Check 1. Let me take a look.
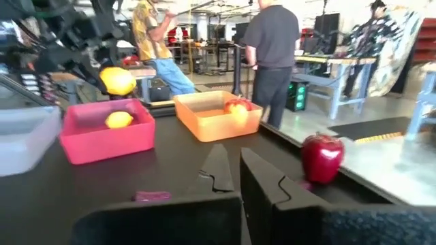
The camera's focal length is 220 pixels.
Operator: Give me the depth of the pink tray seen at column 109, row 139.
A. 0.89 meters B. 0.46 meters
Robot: B. 0.46 meters
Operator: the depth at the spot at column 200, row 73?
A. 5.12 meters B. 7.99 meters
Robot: A. 5.12 meters
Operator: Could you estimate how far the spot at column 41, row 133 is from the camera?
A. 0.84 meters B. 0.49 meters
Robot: B. 0.49 meters
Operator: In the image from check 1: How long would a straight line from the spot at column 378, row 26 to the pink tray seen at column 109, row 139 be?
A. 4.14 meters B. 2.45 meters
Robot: A. 4.14 meters
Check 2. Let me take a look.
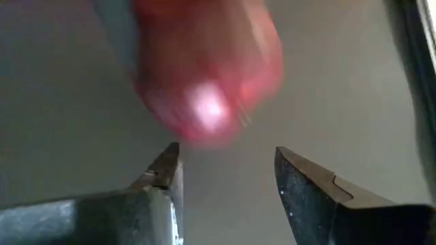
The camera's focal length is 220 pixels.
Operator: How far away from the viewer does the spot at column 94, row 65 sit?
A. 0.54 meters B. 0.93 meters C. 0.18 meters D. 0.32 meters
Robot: C. 0.18 meters
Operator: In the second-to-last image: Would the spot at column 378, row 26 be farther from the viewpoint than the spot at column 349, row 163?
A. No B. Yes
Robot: B. Yes
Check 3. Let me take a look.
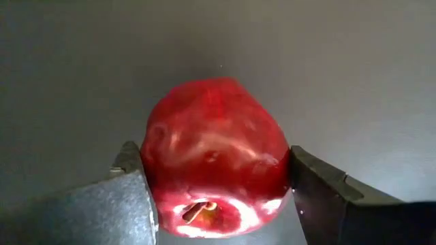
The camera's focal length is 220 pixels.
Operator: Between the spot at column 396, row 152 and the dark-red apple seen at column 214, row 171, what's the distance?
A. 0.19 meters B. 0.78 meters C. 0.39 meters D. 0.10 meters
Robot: A. 0.19 meters
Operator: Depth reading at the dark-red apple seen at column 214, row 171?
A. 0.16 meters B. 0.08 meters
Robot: B. 0.08 meters
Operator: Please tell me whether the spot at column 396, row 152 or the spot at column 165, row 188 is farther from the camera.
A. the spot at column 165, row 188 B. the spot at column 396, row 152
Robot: B. the spot at column 396, row 152
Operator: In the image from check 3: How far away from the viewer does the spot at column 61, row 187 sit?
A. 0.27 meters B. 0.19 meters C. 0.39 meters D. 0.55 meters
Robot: B. 0.19 meters
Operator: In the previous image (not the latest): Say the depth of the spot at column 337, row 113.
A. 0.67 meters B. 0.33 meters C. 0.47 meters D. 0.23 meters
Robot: D. 0.23 meters
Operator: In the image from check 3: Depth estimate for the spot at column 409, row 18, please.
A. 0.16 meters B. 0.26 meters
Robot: A. 0.16 meters
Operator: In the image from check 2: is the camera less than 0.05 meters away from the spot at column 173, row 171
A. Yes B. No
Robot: B. No
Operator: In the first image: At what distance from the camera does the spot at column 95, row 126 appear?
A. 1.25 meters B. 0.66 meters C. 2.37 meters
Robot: B. 0.66 meters
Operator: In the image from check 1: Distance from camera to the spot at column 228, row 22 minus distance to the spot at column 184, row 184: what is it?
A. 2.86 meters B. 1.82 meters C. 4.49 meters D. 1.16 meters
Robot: C. 4.49 meters
